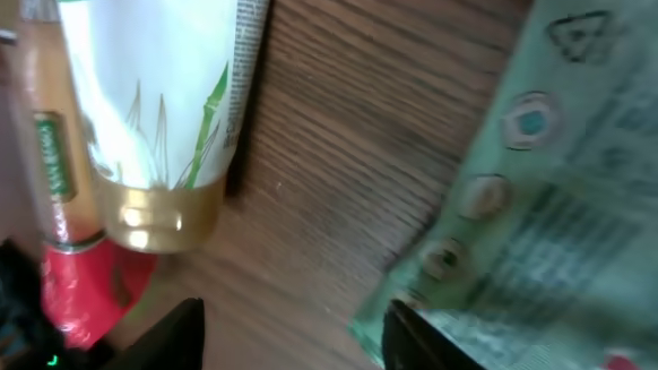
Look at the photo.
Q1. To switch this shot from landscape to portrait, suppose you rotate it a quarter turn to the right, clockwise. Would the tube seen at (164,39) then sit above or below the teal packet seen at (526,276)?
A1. above

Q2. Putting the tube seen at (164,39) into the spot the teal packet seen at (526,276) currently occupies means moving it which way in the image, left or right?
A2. right

